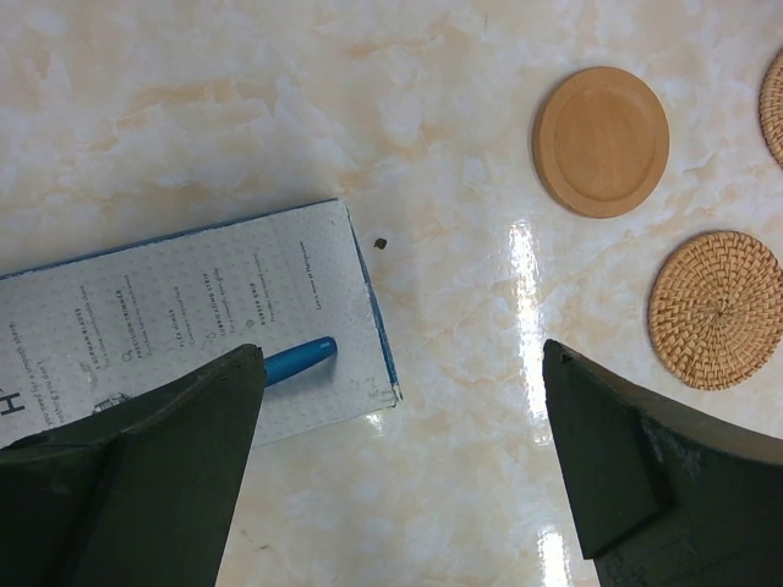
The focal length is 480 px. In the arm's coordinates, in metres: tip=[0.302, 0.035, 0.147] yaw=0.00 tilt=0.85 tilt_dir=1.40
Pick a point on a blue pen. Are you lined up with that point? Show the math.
Blue pen: at (291, 361)
Spot straight below the gripper: (368, 324)
Gap right in the image ≈ -0.039 m
Gap up in the image ≈ -0.018 m
Image right, in the arm's axes = (cos(yaw), sin(yaw)) = (cos(0.00), sin(0.00)) = (1.000, 0.000)
Image up, in the arm's axes = (-sin(yaw), cos(yaw)) = (0.000, 1.000)
Move = gap right × image right + gap up × image up = -0.039 × (1.000, 0.000) + (-0.018) × (0.000, 1.000) = (-0.039, -0.018) m
Goal = tip + move = (0.302, 0.035) + (-0.039, -0.018) = (0.263, 0.017) m
Length of the move = √((-0.039)² + (-0.018)²) = 0.043 m
Lined up (within 0.02 m)? 0.043 ≥ 0.02, so no
